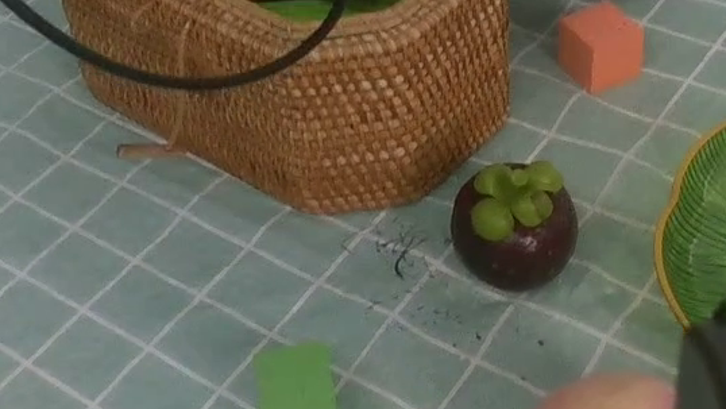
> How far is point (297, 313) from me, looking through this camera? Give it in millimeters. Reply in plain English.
The distance from the camera to point (297, 313) is 621 mm.
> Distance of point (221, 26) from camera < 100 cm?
Yes.
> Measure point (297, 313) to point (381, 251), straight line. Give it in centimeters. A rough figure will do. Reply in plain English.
The 3D distance between point (297, 313) and point (381, 251) comes to 6 cm.
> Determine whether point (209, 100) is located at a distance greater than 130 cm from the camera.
No.
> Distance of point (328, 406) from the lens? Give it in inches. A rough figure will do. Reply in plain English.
Point (328, 406) appears at a camera distance of 21 in.
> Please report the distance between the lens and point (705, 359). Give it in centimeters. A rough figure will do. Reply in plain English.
The range from the camera to point (705, 359) is 10 cm.
